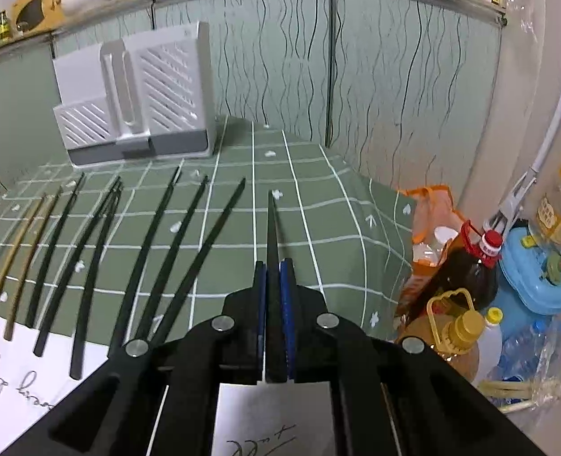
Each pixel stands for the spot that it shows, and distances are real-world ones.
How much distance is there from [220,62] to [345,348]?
682 mm

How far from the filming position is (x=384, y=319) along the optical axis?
24.6cm

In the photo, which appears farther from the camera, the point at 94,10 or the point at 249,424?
the point at 94,10

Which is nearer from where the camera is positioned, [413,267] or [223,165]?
[223,165]

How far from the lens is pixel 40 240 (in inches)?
8.95

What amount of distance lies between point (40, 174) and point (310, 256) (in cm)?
46.9

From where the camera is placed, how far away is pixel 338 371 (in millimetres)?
64

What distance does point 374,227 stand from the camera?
268mm

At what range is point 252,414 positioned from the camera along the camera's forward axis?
5.39 inches

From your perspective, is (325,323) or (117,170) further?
(117,170)

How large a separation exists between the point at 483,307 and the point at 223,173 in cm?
54.3

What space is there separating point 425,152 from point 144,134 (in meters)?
0.648

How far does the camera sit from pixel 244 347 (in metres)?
0.076

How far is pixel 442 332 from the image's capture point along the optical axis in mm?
330

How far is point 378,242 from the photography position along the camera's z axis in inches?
10.26

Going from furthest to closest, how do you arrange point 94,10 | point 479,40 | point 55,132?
point 55,132
point 94,10
point 479,40

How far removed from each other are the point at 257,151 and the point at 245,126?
0.322ft

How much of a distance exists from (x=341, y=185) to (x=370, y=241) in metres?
0.076

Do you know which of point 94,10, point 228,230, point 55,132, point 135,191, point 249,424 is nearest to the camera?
point 249,424

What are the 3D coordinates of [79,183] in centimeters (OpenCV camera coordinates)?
(-28.1, -5.6, 30.7)

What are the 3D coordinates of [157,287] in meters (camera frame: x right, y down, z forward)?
(-0.098, 0.049, 0.202)

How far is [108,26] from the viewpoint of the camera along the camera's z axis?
0.502 m

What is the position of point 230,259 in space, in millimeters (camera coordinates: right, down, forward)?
(-42, 27, 228)
